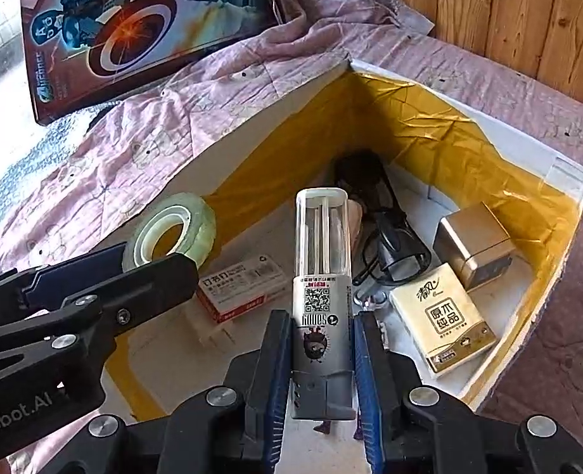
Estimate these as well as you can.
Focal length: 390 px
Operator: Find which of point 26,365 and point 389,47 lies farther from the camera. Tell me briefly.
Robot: Point 389,47, it's more distant.
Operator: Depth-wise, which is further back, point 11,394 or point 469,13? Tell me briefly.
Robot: Looks like point 469,13.
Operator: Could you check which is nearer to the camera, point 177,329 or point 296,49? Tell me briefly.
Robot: Point 177,329 is nearer.
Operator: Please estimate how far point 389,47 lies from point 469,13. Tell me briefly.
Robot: approx 140 millimeters
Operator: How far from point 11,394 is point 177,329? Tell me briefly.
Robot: ~256 millimeters
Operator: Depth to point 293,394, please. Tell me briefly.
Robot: The depth is 113 millimeters.
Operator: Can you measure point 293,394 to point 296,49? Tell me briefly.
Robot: Straight line: 529 millimeters.
